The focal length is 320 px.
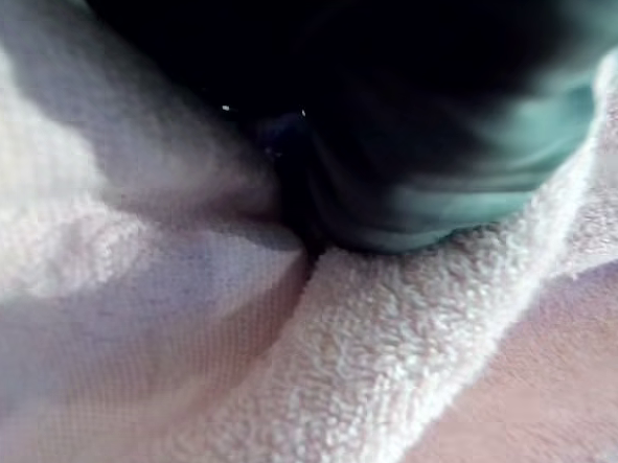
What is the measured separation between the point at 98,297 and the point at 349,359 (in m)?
0.06

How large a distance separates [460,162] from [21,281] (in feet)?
0.34

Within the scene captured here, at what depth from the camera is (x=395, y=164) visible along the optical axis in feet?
0.22

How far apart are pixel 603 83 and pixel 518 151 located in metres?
0.03

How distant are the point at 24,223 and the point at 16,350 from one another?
1.43 inches

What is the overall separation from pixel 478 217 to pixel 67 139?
8.8 centimetres

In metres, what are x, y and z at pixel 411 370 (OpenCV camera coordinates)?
(0.024, 0.032, 0.071)

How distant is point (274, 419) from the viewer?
76 mm

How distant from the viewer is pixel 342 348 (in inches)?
2.92

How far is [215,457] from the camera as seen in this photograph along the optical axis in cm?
7.7

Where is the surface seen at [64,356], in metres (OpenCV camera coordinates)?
(-0.062, 0.032, 0.079)

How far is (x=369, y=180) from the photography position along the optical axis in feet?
0.23

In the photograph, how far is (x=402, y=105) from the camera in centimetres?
6.2

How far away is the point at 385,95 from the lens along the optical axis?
64 millimetres

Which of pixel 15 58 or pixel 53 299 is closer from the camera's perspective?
pixel 15 58

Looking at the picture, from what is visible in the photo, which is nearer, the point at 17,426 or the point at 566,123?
the point at 566,123

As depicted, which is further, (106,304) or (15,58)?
(106,304)

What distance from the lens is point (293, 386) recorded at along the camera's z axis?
0.250ft

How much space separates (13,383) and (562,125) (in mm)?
141

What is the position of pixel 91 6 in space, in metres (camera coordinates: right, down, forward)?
(-0.044, -0.045, 0.066)

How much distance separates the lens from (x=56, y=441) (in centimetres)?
8.2
